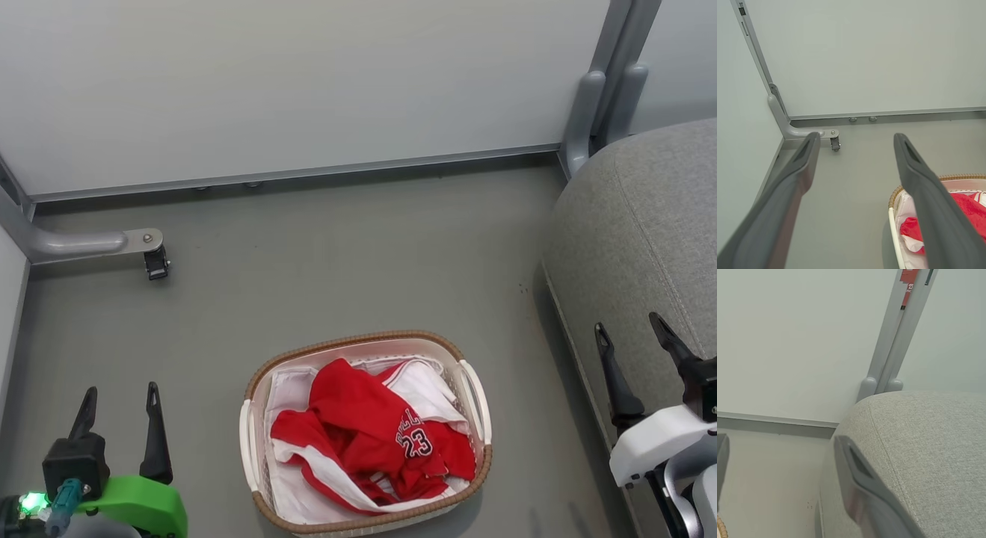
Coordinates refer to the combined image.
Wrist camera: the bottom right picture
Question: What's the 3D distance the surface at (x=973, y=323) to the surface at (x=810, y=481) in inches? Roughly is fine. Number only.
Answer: 21

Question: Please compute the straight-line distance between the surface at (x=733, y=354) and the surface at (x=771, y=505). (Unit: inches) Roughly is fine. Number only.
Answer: 15

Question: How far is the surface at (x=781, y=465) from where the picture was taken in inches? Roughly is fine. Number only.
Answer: 28

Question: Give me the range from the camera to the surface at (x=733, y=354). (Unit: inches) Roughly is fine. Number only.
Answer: 25

